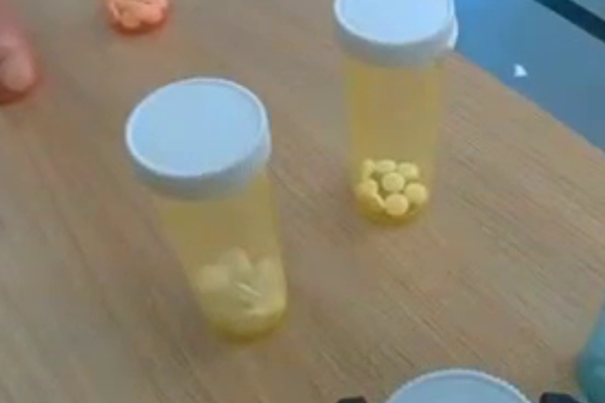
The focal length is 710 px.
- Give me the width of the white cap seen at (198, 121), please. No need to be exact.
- Around 3 centimetres.
